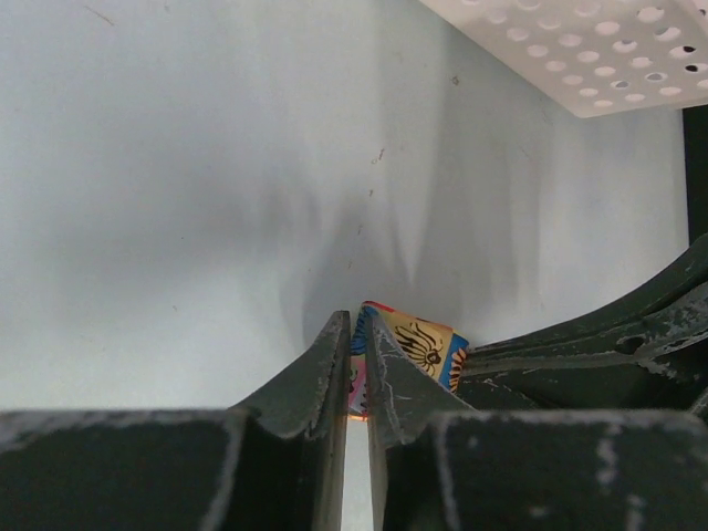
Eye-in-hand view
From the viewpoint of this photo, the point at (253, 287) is 16.1 cm away.
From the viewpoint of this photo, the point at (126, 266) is 13.8 cm away.
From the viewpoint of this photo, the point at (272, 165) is 16.4 cm away.
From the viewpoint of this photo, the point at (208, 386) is 15.4 cm away.
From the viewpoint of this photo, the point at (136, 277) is 14.0 cm away.
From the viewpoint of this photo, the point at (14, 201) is 12.2 cm away.
